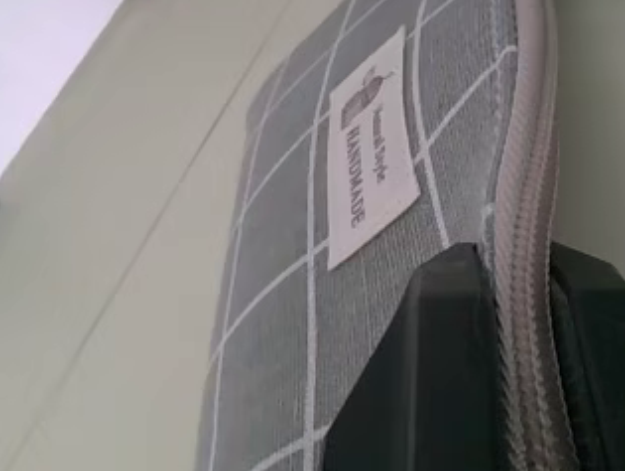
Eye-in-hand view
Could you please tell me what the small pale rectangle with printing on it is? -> It is a fabric label sewn onto the grey checked item.
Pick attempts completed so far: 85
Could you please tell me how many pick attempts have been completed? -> 85 pick attempts
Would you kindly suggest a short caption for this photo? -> Gripper at a zipped checked pouch
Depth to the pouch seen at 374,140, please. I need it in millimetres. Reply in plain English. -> Looking through the camera, the pouch seen at 374,140 is about 155 mm away.
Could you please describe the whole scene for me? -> A grey fabric pouch with a white grid pattern and a pinkish zip fills much of the view, with dark gripper fingers on either side of its zipped edge. Behind it is a plain, pale surface with a faint line running across it, and a brighter area shows in the upper left corner.
